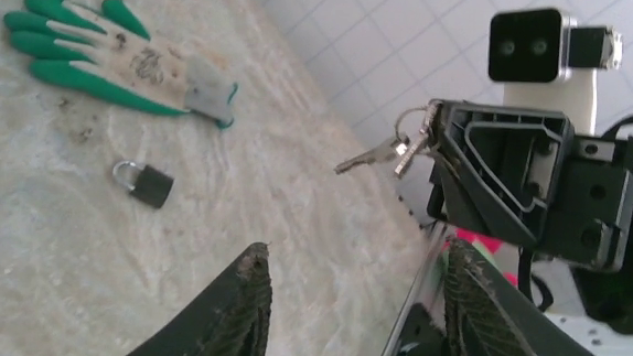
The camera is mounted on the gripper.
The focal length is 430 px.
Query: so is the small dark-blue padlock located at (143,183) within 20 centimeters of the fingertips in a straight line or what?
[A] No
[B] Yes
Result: [A] No
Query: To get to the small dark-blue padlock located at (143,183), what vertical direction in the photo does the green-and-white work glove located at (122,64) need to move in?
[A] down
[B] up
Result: [A] down
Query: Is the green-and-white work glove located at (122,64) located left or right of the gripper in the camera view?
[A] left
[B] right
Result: [A] left
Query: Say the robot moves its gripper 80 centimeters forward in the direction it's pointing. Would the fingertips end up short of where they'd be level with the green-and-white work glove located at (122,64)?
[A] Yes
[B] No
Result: [B] No
